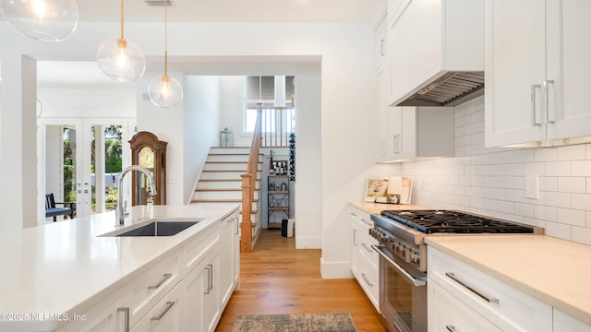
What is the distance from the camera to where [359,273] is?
3219 mm

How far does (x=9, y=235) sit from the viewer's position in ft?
5.52

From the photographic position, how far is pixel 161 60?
156 inches

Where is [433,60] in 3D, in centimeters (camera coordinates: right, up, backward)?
(81, 62, -188)

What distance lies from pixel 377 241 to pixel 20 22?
2635 mm

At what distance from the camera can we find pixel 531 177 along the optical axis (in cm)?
180

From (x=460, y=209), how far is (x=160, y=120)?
487 centimetres

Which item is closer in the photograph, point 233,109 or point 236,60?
point 236,60

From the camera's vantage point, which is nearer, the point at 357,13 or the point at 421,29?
the point at 421,29

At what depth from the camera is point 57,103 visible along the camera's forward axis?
6.80m

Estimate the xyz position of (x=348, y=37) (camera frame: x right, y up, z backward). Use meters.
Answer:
(0.63, 1.54, -3.84)

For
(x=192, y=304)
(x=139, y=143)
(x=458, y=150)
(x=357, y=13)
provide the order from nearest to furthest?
(x=192, y=304), (x=458, y=150), (x=357, y=13), (x=139, y=143)

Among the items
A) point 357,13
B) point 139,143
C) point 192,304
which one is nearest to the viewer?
point 192,304

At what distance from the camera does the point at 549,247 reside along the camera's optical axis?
4.68 ft

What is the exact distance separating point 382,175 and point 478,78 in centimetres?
198

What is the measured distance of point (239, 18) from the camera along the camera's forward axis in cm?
370

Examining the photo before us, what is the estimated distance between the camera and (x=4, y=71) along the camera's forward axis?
3779 millimetres

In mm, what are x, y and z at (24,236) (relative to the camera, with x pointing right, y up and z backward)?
(-1394, -363, -1654)

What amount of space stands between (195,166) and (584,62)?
6142 mm

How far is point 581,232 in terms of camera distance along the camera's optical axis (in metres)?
1.50

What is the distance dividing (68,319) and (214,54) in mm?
3517

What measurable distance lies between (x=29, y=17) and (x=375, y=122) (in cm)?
313

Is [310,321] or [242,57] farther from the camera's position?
[242,57]
